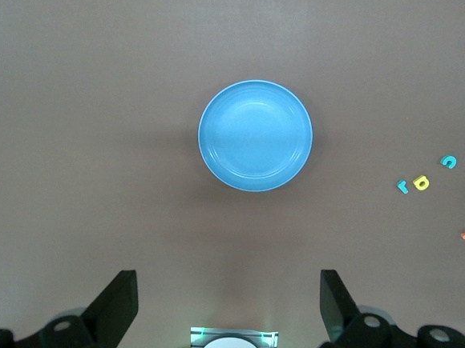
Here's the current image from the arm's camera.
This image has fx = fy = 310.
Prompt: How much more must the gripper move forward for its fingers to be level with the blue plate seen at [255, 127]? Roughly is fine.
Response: about 397 mm

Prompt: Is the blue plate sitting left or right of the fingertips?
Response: right

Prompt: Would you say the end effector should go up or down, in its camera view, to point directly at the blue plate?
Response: up

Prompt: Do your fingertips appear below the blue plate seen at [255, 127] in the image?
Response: yes

